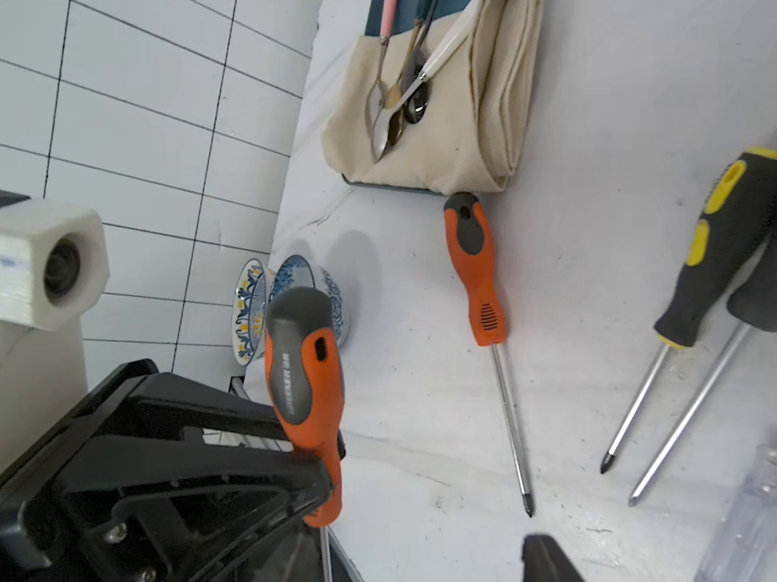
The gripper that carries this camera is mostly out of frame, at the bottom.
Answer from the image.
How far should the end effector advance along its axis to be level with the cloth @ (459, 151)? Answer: Roughly 270 mm.
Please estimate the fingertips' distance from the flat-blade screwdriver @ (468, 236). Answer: Roughly 239 mm.
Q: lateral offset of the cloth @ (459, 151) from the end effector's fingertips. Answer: 27 mm to the right.
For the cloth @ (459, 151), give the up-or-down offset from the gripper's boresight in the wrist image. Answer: 30 mm up.
